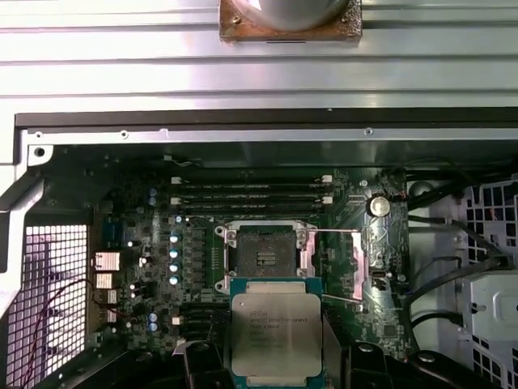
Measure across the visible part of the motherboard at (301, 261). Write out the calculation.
Real size ≈ 28.2 cm
Opposite edges: (120, 258), (408, 263)
Size in pixels = √((408 − 120)² + (263 − 258)²) = 288 px
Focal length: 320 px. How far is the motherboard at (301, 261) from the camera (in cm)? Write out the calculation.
Depth = focal length × real size ÷ size in pixels = 320 × 28.2 ÷ 288 = 31.3 cm
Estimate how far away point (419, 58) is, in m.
0.356
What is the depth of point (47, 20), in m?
0.361
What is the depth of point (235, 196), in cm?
32.6
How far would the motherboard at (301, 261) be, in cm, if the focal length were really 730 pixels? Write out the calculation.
Depth = focal length × real size ÷ size in pixels = 730 × 28.2 ÷ 288 = 71.5 cm
